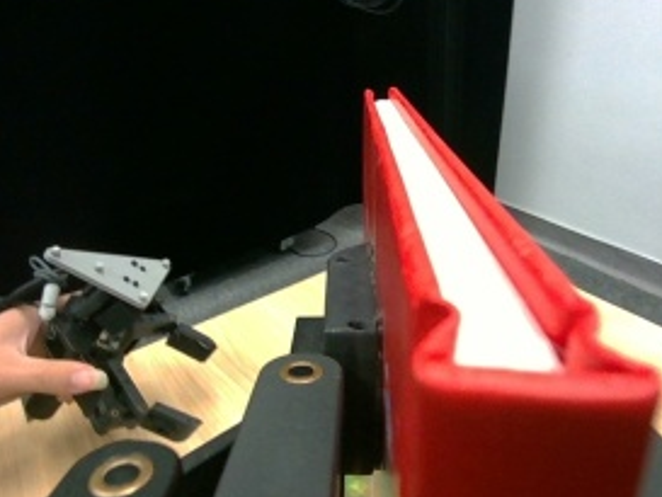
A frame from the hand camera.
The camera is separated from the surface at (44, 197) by 131 cm.
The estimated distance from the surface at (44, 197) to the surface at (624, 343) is 129 cm.
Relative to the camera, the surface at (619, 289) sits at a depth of 159 cm.
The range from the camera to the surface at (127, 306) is 39 cm.
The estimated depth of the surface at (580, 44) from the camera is 153 cm.
